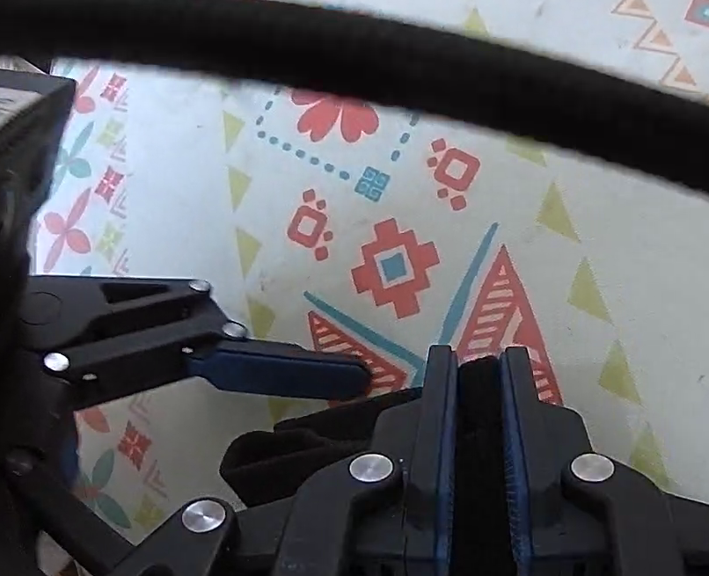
### Judging by depth only, is the spot at [454, 255] nearer to the viewer than the spot at [226, 292]? Format: JSON
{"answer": true}

### Range to the spot at [488, 4] in inches? Format: JSON
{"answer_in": 8.8}

### If I'm looking through this camera, how far away is the spot at [370, 193] in inches? Format: JSON
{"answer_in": 8.8}

### What distance is the spot at [370, 0] from the camera at in inches? Format: JSON
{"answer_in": 9.7}

### Nearer to camera: the spot at [679, 68], or the spot at [112, 424]? Format: JSON
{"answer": "spot at [679, 68]"}

